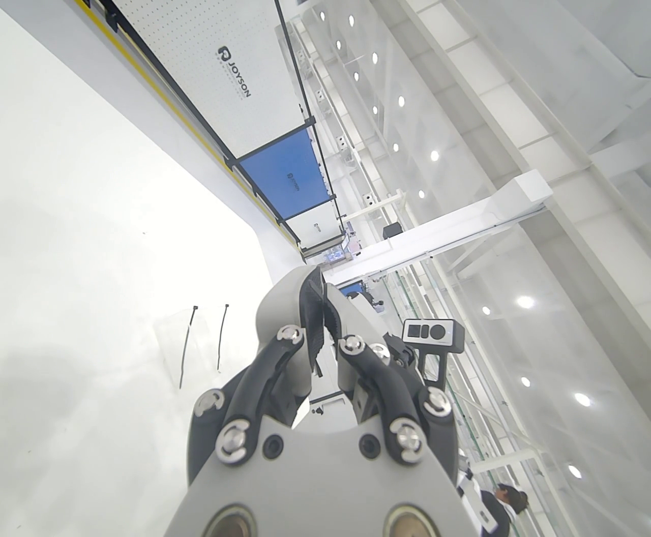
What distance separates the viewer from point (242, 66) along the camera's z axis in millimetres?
1692

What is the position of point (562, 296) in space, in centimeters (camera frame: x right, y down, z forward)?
(289.5, 14.3, 268.2)

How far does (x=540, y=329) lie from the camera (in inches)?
122.09

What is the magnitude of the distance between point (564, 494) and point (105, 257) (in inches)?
236.95

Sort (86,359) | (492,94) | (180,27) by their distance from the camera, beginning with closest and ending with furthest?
1. (86,359)
2. (180,27)
3. (492,94)

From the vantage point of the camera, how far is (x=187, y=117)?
1.93 m

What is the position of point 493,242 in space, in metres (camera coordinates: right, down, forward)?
(2.606, -0.619, 3.451)

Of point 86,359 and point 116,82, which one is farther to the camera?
point 116,82

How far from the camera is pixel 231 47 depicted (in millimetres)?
1573

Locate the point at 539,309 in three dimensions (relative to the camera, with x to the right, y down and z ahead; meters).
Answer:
(2.925, 0.343, 3.014)

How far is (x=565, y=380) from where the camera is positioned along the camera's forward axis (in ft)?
9.53

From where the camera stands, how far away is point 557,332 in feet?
9.39

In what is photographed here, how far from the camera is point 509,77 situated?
2.57 meters

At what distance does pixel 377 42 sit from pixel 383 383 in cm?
590.6

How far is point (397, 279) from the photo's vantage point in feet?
17.15

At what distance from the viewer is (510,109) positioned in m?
2.54

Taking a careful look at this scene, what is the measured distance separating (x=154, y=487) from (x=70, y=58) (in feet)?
6.11

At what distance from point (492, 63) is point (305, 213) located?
2.93m

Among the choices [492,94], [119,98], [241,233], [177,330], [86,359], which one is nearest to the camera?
[86,359]

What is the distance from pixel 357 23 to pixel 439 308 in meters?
5.79

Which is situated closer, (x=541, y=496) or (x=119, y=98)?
(x=119, y=98)

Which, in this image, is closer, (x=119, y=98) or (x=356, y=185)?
(x=119, y=98)

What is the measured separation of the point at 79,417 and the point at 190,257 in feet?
0.90
